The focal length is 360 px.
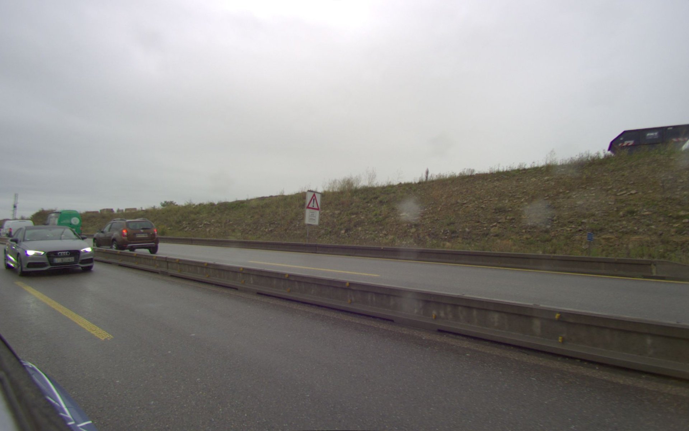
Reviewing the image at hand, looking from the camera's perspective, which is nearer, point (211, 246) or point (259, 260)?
point (259, 260)

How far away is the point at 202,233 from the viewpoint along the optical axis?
111 ft

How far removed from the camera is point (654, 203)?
16.2 m

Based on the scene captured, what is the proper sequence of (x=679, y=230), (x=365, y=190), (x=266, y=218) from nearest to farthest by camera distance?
1. (x=679, y=230)
2. (x=365, y=190)
3. (x=266, y=218)

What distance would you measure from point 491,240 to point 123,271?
16096 mm

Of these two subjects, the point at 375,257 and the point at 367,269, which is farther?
the point at 375,257

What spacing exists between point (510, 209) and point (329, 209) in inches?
563

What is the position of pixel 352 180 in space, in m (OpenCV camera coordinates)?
(1.23, -2.92, 32.23)

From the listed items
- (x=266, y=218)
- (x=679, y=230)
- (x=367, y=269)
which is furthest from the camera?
(x=266, y=218)

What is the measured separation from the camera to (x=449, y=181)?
26.8m

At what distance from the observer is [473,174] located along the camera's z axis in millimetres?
26193

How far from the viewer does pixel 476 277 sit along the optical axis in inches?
363

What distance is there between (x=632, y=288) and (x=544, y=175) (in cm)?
1697

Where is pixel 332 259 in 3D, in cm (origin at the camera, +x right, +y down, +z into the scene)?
(-28, 174, 1434)

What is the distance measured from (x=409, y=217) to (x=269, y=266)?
13916mm

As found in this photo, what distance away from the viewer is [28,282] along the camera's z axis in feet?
30.6

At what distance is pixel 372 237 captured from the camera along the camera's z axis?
74.0 feet

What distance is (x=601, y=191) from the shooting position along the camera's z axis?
18371mm

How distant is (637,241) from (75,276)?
66.4ft

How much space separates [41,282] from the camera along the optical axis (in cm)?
912

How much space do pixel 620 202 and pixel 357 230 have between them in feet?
47.8

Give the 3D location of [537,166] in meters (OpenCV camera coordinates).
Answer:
(13.32, -3.11, 24.09)

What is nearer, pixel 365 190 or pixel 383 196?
pixel 383 196
